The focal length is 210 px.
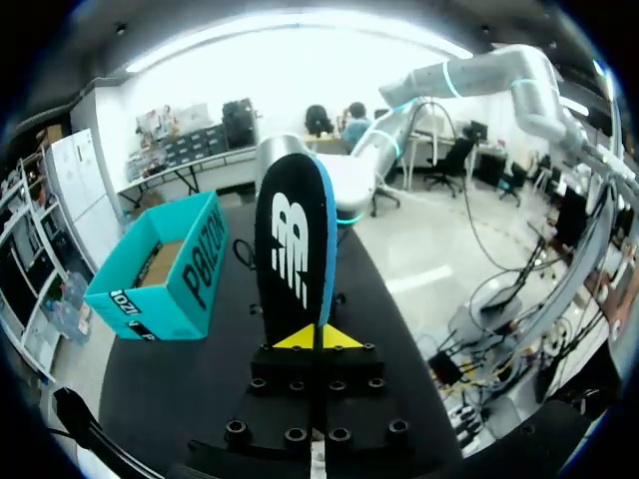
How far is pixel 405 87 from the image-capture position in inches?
15.63

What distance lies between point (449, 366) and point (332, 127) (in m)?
2.891

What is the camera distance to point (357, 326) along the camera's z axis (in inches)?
14.69

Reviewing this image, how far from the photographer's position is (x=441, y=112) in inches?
105.67

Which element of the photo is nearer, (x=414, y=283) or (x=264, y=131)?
(x=414, y=283)

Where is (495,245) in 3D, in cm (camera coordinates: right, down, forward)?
(188.3, 0.5, 170.1)

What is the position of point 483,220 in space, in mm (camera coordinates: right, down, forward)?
(2084, -327, 2103)

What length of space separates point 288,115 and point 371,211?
68.46 inches

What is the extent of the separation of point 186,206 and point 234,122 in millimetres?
2035

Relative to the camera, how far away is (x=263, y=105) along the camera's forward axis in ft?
7.538

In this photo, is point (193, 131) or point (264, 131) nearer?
point (193, 131)

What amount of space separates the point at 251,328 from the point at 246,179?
2.889m

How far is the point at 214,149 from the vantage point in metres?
2.172

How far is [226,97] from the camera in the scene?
6.874ft

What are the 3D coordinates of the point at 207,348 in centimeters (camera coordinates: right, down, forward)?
(-22.2, 20.2, 33.2)

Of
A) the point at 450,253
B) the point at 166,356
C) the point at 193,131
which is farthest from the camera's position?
the point at 193,131

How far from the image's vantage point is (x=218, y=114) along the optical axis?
218.7cm

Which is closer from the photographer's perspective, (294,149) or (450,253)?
(294,149)

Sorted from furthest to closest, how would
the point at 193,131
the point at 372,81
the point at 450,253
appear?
the point at 372,81
the point at 193,131
the point at 450,253

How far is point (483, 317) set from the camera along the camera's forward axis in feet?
2.464

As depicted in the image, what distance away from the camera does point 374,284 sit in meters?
0.455

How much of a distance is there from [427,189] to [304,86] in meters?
2.321

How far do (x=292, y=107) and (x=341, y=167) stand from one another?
2751mm
